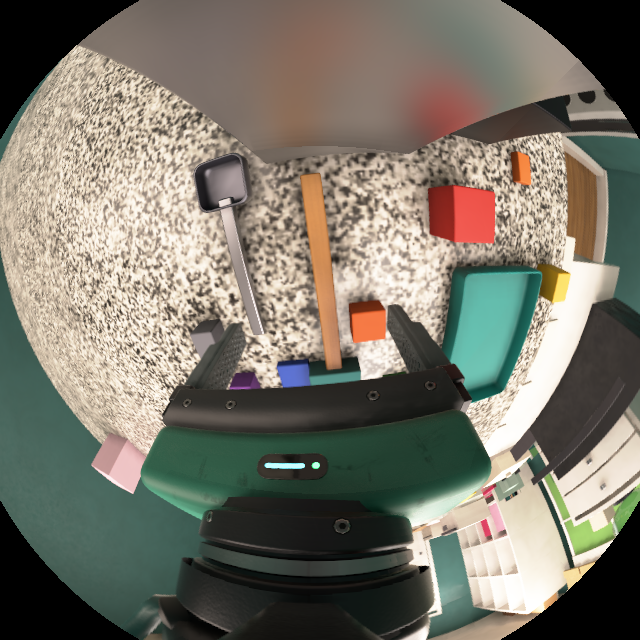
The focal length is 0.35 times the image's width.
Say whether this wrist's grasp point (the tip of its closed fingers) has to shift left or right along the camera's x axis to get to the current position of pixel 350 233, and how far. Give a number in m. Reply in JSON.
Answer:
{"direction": "right", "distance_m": 0.034}

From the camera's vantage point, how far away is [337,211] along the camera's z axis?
0.19m

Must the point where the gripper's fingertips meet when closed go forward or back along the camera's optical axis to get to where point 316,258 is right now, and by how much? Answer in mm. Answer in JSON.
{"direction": "forward", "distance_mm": 30}

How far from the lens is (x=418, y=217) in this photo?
0.19 meters

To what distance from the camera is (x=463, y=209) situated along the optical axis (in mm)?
142

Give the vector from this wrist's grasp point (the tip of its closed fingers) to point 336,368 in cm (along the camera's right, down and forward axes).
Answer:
(2.4, 5.2, 8.6)

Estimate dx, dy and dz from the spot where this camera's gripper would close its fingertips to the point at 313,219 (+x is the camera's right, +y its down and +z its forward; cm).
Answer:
(-0.1, -9.1, 1.4)

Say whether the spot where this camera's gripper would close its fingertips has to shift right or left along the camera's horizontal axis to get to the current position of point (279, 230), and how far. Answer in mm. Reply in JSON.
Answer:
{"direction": "left", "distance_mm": 34}

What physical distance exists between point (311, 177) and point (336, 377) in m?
0.21

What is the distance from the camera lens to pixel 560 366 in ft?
1.32

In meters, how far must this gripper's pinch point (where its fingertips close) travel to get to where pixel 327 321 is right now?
0.06

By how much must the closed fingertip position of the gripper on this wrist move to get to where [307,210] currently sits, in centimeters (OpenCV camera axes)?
(-0.6, -9.8, 1.0)

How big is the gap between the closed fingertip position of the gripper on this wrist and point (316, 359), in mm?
115

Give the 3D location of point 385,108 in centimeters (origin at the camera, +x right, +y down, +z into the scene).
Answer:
(3.3, -10.7, 7.2)

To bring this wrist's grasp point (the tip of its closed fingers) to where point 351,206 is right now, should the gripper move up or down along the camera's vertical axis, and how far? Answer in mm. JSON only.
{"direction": "up", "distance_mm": 111}

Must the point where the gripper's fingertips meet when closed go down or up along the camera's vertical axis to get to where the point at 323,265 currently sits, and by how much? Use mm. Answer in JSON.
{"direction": "up", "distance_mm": 54}

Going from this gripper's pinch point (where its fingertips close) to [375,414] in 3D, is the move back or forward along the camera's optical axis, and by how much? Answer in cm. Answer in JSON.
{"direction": "back", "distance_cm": 10.3}

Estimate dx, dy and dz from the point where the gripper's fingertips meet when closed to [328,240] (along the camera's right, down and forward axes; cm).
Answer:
(1.2, -7.4, 2.3)
